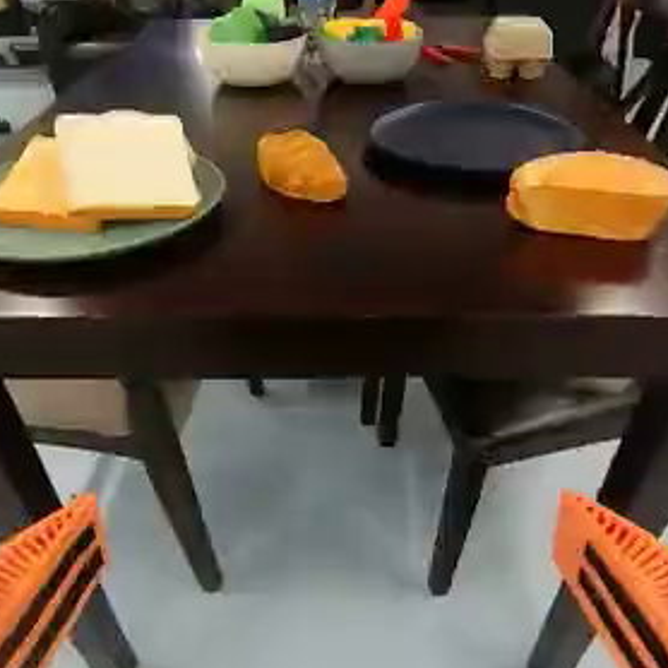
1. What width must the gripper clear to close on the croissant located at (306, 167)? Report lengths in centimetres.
about 8.6 cm
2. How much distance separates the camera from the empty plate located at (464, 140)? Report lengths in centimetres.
about 68.7 cm
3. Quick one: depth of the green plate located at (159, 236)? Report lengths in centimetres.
about 47.6 cm
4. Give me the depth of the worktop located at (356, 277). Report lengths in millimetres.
about 459 mm
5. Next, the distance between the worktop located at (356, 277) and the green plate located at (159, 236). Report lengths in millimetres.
about 168 mm
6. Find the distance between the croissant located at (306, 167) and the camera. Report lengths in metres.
about 0.555 m
